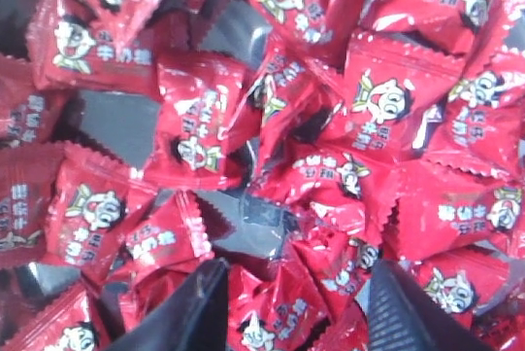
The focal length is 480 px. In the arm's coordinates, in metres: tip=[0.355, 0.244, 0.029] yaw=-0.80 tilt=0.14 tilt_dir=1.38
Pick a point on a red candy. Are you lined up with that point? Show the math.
Red candy: pixel (66, 334)
Going straight down, the gripper lands at: (306, 254)
Error right in the picture: about -0.077 m
Error up in the picture: about -0.034 m
Picture right, in the arm's axes = (cos(yaw), sin(yaw)) = (cos(-0.80), sin(-0.80)) = (0.697, -0.717)
Picture up, in the arm's axes = (-sin(yaw), cos(yaw)) = (0.717, 0.697)
Move = error right * picture right + error up * picture up = -0.077 * (0.697, -0.717) + (-0.034) * (0.717, 0.697) = (-0.078, 0.032) m
New position = tip + move = (0.355, 0.244) + (-0.078, 0.032) = (0.277, 0.276) m
Length of the move = sqrt((-0.078)^2 + 0.032^2) = 0.084 m
Lined up (within 0.02 m)? 0.084 >= 0.02, so no
